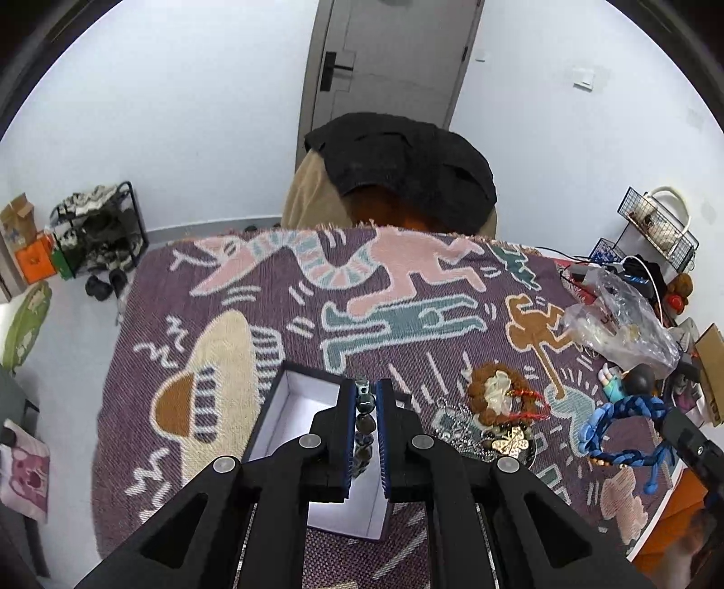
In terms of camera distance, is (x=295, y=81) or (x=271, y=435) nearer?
(x=271, y=435)

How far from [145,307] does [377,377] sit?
0.955 feet

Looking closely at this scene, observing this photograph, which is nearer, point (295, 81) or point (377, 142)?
point (377, 142)

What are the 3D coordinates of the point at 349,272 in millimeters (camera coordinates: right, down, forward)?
(-21, -57, 374)

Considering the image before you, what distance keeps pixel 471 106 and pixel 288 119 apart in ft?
3.284

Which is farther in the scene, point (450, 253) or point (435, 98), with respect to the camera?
point (435, 98)

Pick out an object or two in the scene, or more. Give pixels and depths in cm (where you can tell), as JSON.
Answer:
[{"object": "open box", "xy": [290, 408], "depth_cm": 23.6}, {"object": "bead bracelet", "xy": [364, 415]}]

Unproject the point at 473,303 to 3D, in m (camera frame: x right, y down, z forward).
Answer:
(0.158, -0.017, 0.381)

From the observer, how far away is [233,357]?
25.9 cm

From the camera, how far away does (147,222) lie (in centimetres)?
128.6

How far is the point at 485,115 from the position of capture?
1067 mm

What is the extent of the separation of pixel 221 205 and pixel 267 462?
172.7 cm

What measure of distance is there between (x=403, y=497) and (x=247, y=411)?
20.1 centimetres

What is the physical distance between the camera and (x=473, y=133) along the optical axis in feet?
3.905

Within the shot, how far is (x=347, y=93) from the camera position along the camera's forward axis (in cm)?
111.4

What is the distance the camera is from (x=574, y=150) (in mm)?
675

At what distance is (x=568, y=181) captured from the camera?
74.7 centimetres

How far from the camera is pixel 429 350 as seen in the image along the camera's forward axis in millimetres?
310
